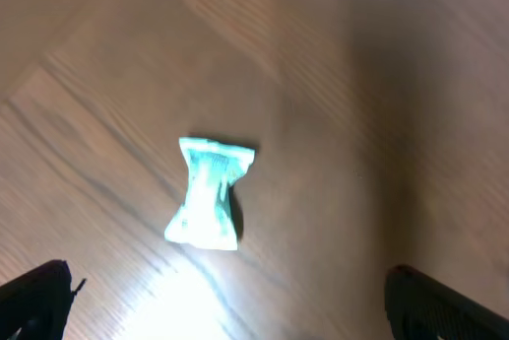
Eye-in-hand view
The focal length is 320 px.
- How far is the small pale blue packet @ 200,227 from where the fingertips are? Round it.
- roughly 10 inches
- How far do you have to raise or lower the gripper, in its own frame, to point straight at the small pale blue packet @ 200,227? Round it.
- down: 5 inches
